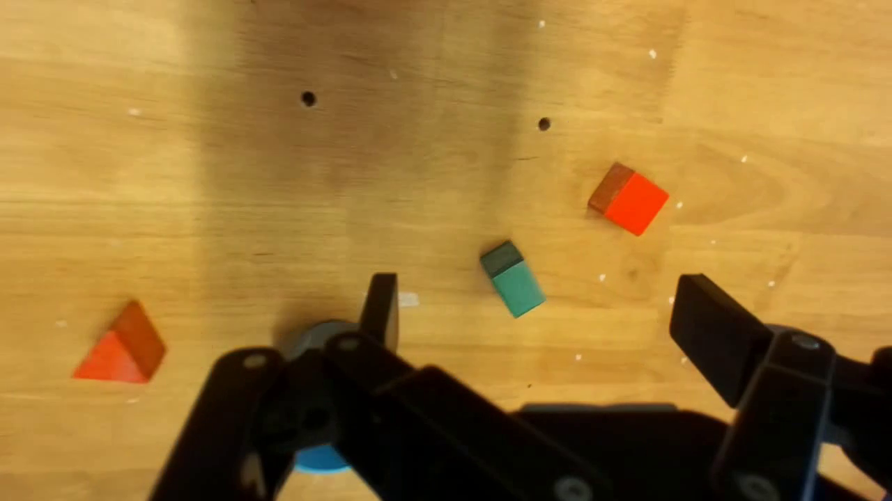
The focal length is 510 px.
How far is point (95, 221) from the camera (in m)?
0.333
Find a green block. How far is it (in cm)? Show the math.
Position in the image: (503, 261)
Endpoints: (495, 249), (530, 309)
Size in pixels = √((530 - 495)² + (309 - 249)²) = 69 px
Physical size ≈ 5.2 cm
Distance from the camera = focal length · physical size / size in pixels = 510 · 5.2 / 69 = 38.4 cm
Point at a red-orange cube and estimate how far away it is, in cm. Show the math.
Position in the image: (627, 199)
Endpoints: (602, 181), (654, 216)
Size in pixels = √((654 - 602)² + (216 - 181)²) = 63 px
Physical size ≈ 4.6 cm
Distance from the camera = focal length · physical size / size in pixels = 510 · 4.6 / 63 = 37.2 cm
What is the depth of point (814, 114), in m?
0.382
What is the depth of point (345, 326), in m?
0.380
